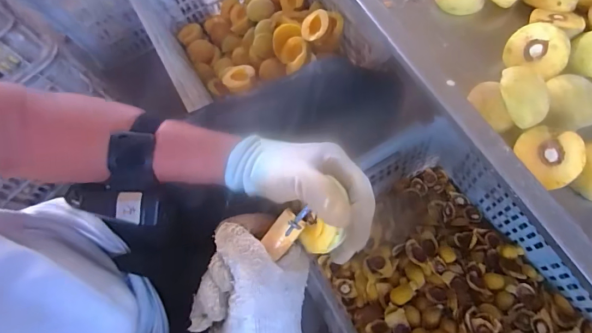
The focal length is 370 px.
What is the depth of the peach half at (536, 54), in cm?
43.7
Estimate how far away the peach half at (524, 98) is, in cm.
38.4
